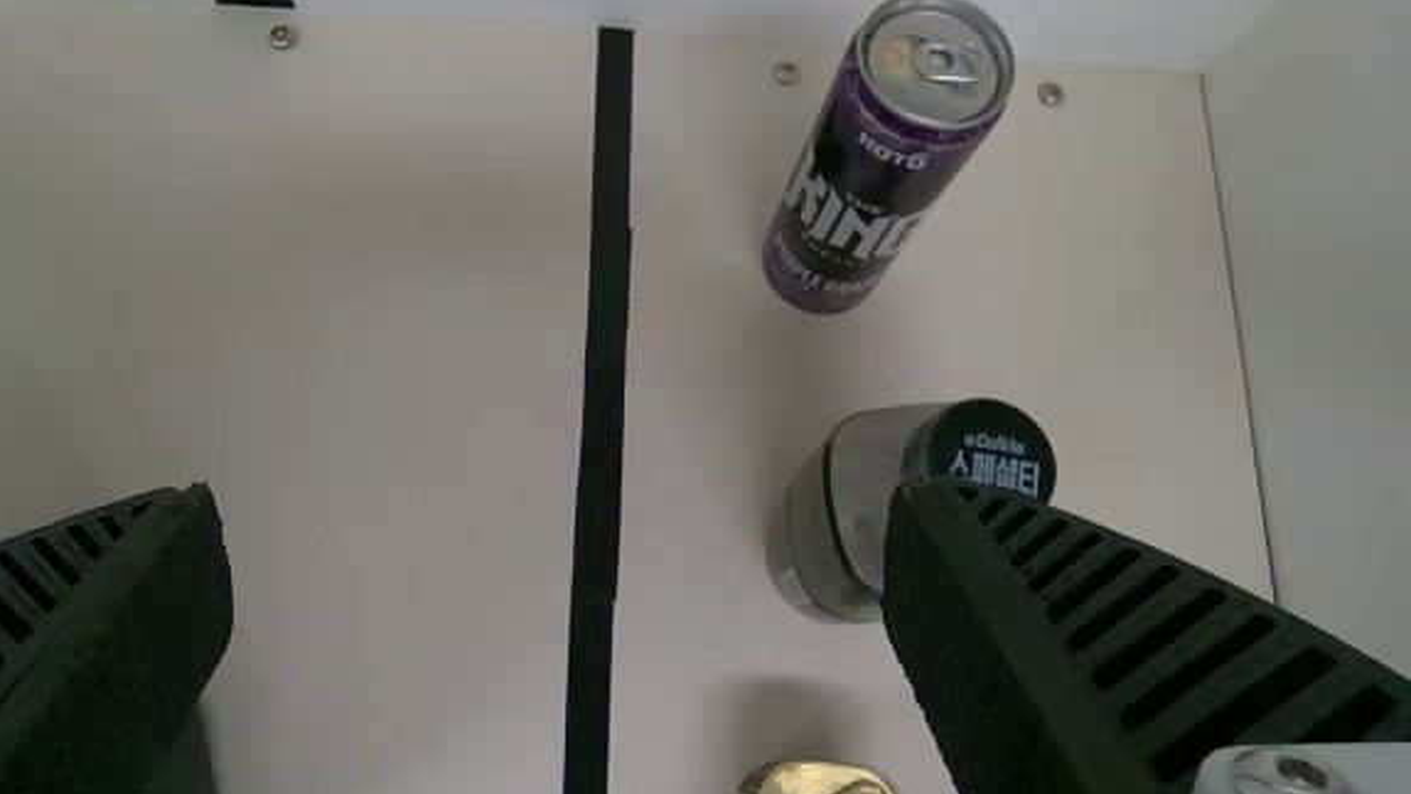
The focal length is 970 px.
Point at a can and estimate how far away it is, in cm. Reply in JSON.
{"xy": [923, 84], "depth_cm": 32.1}
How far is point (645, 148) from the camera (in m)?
0.479
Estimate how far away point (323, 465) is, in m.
0.425
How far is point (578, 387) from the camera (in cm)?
44.2
